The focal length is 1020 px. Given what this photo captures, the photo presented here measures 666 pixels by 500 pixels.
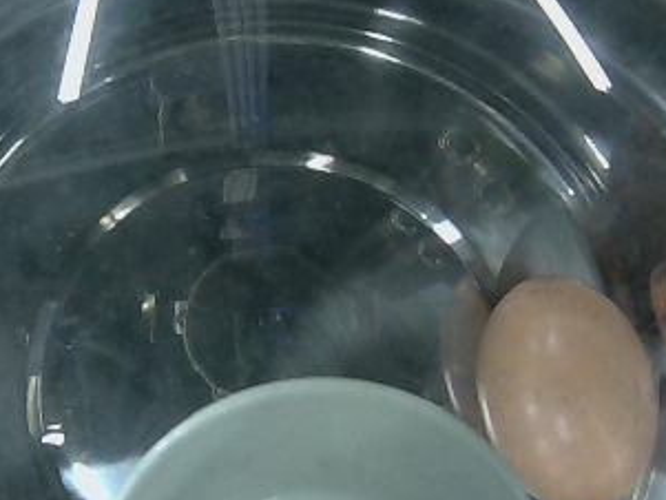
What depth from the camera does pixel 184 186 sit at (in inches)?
10.23

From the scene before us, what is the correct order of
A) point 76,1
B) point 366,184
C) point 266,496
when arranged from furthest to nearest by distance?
point 366,184 > point 76,1 > point 266,496

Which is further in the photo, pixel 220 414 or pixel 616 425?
pixel 616 425

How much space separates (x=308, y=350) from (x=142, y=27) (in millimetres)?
103

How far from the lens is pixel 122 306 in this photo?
0.269 meters

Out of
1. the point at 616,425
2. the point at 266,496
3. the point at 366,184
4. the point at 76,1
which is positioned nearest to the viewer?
the point at 266,496

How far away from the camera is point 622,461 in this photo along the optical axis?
244 millimetres

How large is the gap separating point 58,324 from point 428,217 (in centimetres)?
10.0

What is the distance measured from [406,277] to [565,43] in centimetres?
9.0

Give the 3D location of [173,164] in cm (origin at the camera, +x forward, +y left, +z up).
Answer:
(25.4, 4.0, 2.1)

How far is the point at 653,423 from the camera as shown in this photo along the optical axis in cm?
24.4

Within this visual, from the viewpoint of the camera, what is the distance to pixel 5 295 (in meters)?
0.246

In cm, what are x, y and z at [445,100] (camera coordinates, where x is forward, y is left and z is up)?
(24.0, -2.6, 3.5)

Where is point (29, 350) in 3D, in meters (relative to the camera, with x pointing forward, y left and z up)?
(0.256, 0.077, -0.026)

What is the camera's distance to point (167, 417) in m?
0.279

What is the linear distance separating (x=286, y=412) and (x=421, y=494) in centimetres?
2.3

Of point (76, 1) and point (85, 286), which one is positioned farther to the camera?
point (85, 286)

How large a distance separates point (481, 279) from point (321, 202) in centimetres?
4.6

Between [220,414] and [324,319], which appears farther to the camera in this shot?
[324,319]

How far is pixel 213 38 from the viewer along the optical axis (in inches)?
8.80

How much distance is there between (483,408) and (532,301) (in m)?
0.030

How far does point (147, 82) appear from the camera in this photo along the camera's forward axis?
0.230 metres

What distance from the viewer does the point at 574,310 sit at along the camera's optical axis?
250 millimetres
